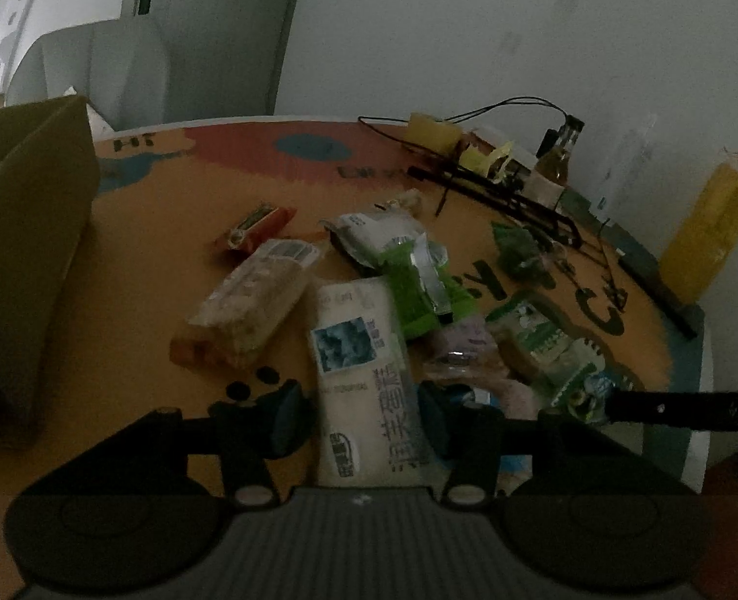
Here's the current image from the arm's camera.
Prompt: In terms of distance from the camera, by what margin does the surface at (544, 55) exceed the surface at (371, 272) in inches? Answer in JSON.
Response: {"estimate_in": 16}

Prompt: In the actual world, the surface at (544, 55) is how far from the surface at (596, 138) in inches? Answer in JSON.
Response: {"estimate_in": 9}

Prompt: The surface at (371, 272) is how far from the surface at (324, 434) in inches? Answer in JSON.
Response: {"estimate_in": 5}

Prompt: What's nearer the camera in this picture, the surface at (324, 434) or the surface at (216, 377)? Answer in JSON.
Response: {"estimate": "surface at (324, 434)"}

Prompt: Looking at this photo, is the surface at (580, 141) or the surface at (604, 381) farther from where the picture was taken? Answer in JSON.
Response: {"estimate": "surface at (580, 141)"}

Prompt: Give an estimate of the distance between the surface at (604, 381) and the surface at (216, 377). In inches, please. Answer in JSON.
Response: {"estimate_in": 9}

